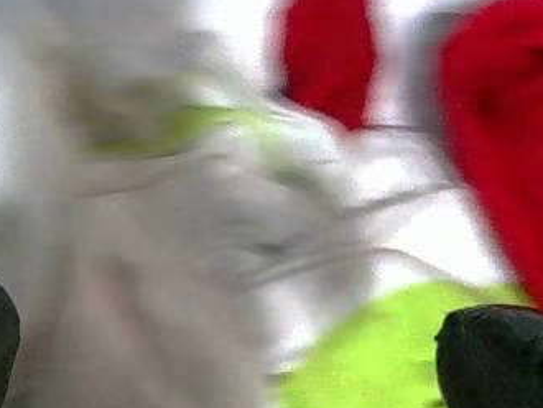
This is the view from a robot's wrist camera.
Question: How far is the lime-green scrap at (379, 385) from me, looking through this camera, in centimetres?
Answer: 16.3

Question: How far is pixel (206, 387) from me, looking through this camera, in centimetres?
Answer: 13.8

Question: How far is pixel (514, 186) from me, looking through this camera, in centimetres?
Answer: 18.7

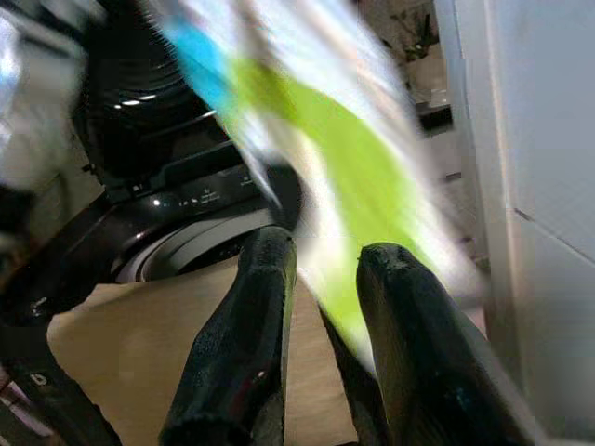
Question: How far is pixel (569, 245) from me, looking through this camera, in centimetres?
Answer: 25.8

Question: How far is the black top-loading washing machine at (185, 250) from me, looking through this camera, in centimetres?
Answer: 86.3

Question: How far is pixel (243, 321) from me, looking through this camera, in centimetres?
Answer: 6.4

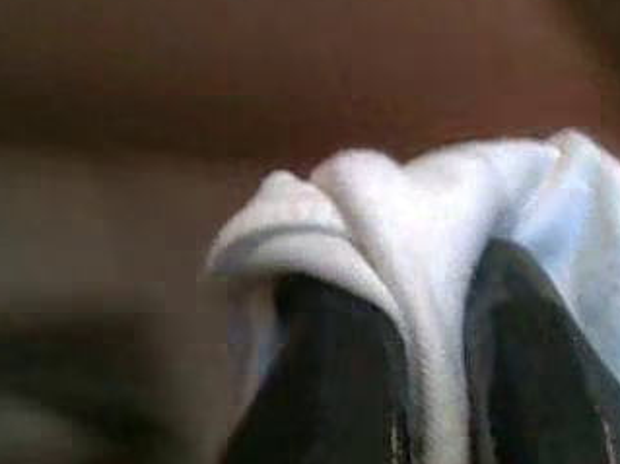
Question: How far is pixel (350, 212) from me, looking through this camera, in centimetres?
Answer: 8.4

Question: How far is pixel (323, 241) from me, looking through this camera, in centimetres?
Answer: 8.2

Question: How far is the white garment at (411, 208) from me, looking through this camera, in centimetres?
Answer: 8.4

